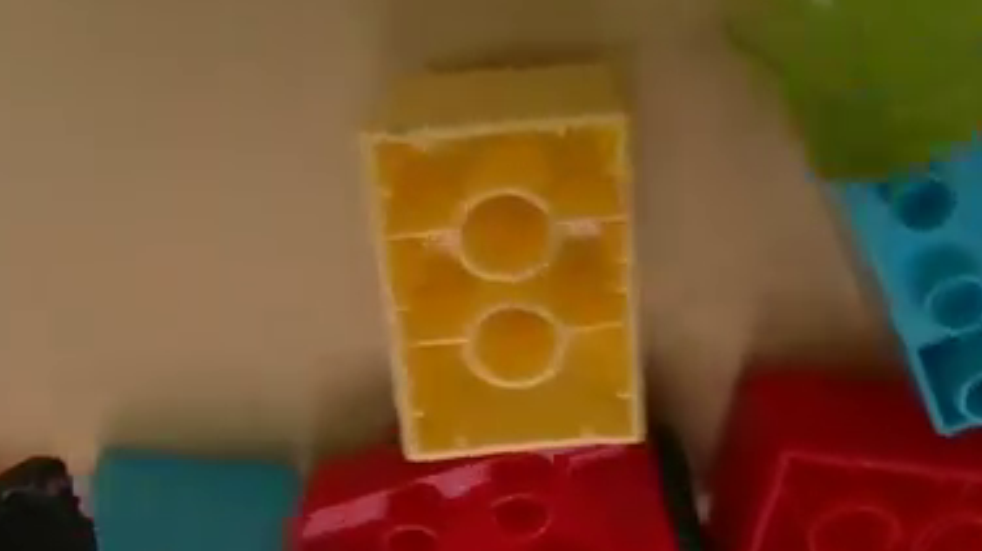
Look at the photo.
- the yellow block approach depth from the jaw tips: 1.6 inches
